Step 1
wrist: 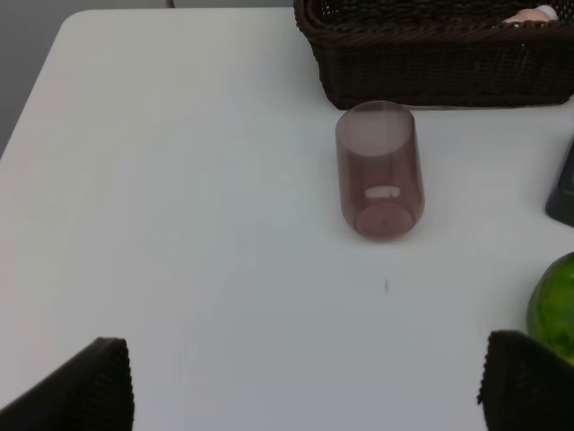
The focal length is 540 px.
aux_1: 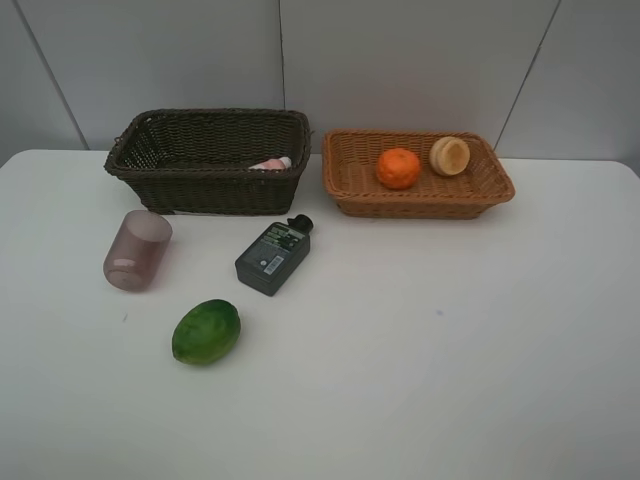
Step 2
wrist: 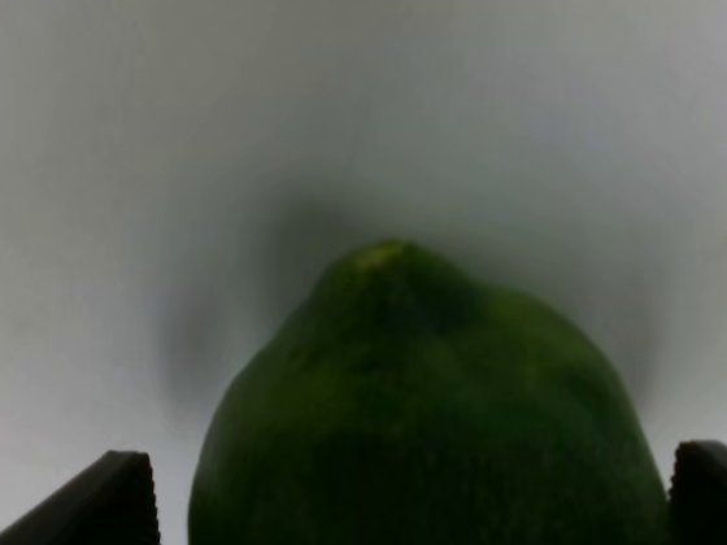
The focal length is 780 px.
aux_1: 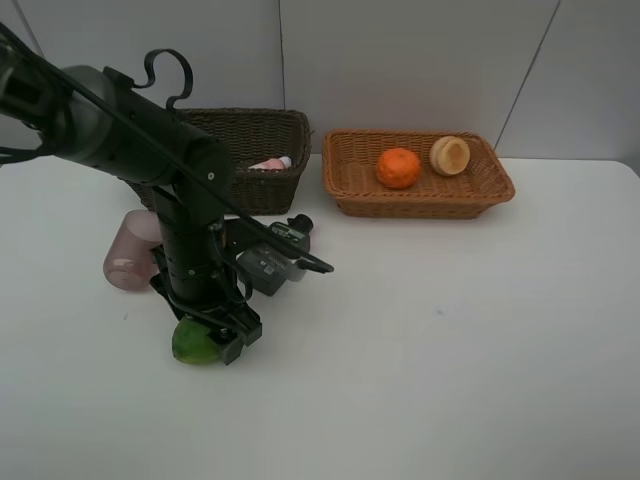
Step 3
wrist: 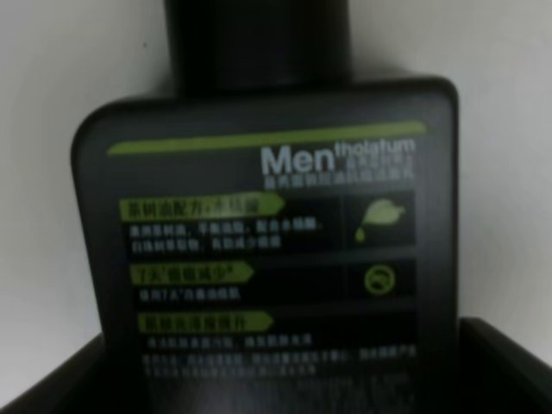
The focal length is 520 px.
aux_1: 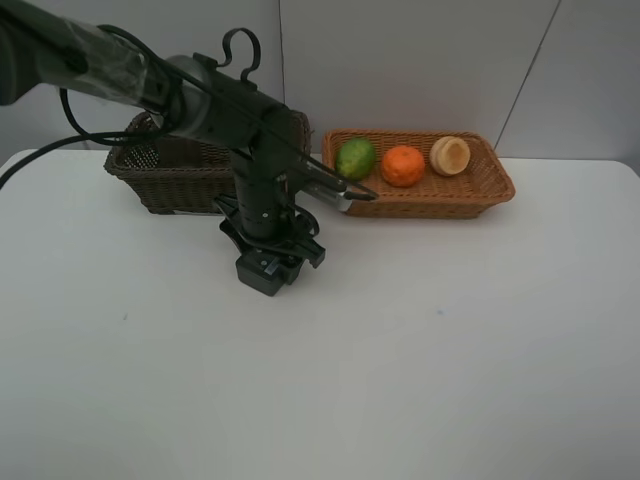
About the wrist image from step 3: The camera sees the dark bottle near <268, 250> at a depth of 0.08 meters.
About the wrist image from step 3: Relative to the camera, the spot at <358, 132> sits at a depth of 0.08 meters.
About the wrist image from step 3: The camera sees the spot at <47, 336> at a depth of 0.13 meters.
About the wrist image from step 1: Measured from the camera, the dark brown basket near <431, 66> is 0.46 meters away.
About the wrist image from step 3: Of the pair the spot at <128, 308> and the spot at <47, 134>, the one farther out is the spot at <47, 134>.
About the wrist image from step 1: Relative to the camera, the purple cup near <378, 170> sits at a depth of 0.40 meters.
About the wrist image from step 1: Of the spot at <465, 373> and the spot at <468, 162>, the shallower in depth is the spot at <465, 373>.
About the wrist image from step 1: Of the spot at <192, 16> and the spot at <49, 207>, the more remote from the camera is the spot at <192, 16>.
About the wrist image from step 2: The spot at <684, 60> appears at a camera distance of 0.10 meters.
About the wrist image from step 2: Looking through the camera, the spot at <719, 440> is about 0.13 meters away.
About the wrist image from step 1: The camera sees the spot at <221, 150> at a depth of 0.49 meters.
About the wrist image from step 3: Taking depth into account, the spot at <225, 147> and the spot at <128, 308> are 0.03 meters apart.
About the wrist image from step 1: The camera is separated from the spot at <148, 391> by 0.35 meters.
